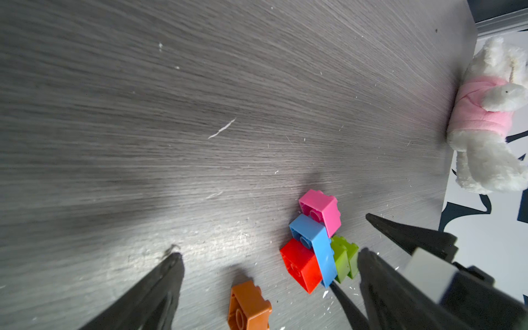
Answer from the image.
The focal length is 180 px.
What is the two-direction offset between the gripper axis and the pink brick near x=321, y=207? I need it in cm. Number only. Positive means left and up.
(-4.8, -2.2)
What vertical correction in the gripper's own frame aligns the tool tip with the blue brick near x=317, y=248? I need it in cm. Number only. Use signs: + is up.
-4.9
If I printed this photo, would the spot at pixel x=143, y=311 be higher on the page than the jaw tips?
no
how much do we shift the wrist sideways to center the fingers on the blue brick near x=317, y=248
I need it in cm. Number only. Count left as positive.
-4.3
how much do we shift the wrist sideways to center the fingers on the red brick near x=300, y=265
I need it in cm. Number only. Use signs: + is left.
-2.8
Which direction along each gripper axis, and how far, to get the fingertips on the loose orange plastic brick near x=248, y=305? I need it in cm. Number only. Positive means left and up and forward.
(1.5, -6.7, 1.6)
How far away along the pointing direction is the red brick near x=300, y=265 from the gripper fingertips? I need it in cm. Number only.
4.0
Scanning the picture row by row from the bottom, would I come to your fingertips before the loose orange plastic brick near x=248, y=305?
no
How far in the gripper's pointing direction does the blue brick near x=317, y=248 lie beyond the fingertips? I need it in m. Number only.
0.049
